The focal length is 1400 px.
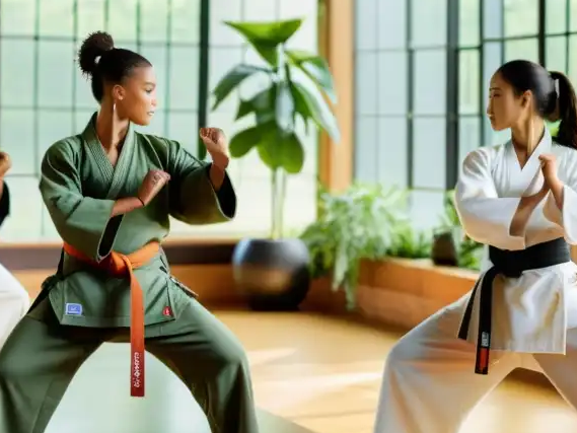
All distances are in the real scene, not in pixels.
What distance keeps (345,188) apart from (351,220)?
0.86m

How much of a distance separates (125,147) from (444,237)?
3563 mm

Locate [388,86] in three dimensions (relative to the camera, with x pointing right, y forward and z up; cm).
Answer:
(58, 811, 75)

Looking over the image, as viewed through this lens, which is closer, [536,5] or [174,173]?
[174,173]

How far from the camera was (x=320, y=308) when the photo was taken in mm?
7967

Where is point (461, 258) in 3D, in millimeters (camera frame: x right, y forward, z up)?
(865, 6987, -207)

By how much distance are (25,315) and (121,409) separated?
4.86ft

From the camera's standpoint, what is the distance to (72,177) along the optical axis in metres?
3.61

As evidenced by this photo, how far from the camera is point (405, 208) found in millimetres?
7794

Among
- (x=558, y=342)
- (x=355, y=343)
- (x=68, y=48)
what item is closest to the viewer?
(x=558, y=342)

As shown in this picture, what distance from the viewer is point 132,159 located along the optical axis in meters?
3.70

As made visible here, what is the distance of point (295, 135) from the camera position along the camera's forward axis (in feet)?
25.2

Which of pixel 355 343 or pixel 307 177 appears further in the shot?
pixel 307 177

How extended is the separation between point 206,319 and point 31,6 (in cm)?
462

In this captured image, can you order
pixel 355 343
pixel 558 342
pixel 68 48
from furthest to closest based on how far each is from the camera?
pixel 68 48 → pixel 355 343 → pixel 558 342

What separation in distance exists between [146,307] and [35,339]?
0.30 metres

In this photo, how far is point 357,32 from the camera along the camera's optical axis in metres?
8.39

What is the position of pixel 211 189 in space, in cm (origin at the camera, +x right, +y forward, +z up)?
(-20, 365, 7)

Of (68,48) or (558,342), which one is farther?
(68,48)

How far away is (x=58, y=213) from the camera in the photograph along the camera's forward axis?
353 cm

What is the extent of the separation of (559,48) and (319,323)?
1.90m

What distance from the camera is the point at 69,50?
7968mm

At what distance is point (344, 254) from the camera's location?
7464 mm
